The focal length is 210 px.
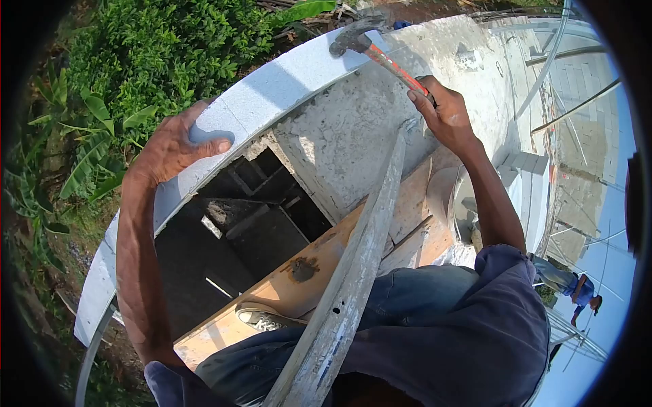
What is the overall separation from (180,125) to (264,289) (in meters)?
0.484

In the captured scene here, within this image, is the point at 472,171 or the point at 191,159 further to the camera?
the point at 472,171

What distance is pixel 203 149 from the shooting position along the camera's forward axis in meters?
0.221

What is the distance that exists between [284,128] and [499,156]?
45.51 inches

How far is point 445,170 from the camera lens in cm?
57.6

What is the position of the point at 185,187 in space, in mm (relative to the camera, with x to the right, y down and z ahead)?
(-192, -25, 244)

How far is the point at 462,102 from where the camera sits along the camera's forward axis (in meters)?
0.224

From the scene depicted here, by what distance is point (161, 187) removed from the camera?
0.758ft

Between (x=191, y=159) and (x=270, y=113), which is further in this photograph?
(x=270, y=113)

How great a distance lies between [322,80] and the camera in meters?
0.263

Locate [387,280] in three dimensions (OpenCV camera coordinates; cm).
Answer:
(11.3, 13.3, 34.5)

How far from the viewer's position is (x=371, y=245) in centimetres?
22.0

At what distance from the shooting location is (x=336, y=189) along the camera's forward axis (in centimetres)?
55.5

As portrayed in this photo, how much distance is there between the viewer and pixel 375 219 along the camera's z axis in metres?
0.245

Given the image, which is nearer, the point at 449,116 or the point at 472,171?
the point at 449,116

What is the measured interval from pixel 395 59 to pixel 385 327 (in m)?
0.667

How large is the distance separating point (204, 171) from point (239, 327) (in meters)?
0.572

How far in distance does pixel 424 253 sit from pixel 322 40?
0.688 m

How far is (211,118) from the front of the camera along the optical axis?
9.07 inches

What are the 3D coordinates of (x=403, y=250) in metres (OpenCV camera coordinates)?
(0.256, 0.145, 0.627)

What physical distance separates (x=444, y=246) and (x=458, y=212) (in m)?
0.231
